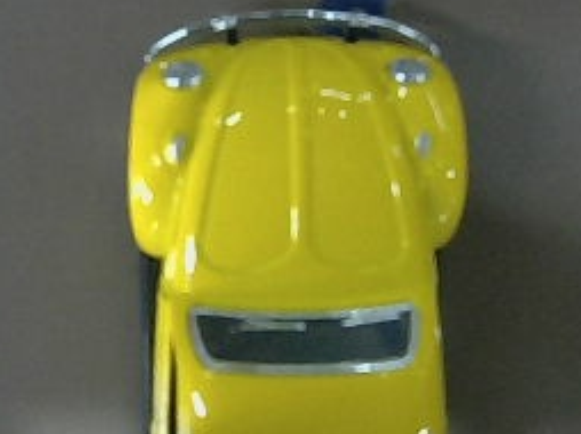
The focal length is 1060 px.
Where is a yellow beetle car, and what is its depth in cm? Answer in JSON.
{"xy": [298, 161], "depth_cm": 13.8}
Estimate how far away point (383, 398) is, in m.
0.134
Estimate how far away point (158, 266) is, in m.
0.165
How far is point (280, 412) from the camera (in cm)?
13.4
